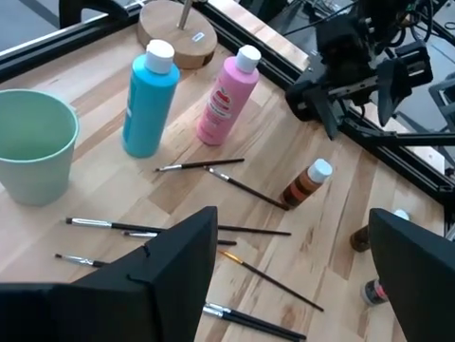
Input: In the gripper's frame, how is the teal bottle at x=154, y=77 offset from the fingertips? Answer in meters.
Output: Left: 0.128 meters, up: 0.040 meters, forward: 0.240 meters.
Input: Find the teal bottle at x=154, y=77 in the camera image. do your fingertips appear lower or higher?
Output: Lower.
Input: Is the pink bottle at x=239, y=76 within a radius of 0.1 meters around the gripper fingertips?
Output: No.
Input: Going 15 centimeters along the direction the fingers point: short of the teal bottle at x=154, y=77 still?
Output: Yes.
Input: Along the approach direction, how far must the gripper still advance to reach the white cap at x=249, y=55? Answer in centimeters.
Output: 30.6 centimeters.
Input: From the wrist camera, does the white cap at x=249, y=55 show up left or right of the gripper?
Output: Left.
